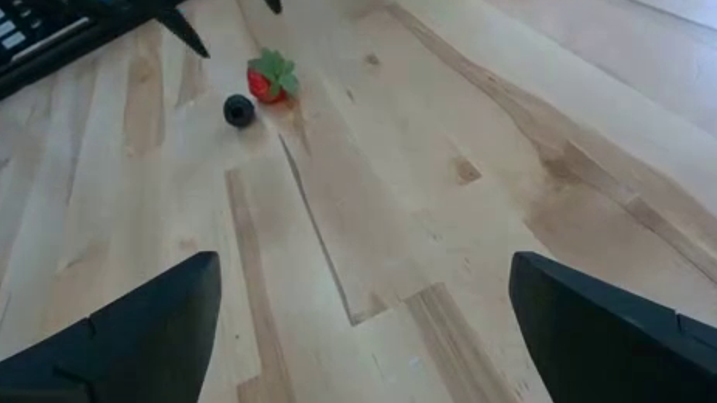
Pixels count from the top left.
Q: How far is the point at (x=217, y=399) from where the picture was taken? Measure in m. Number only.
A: 0.222
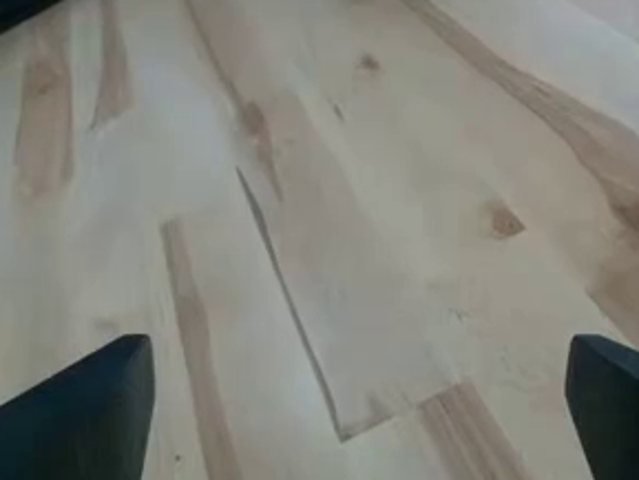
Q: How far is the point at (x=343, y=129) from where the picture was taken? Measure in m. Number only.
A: 0.341
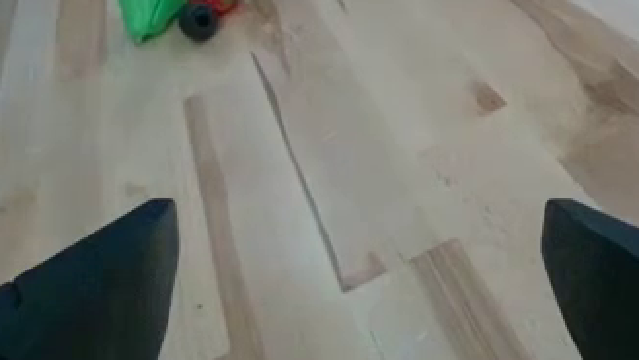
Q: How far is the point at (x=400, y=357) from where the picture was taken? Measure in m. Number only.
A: 0.204
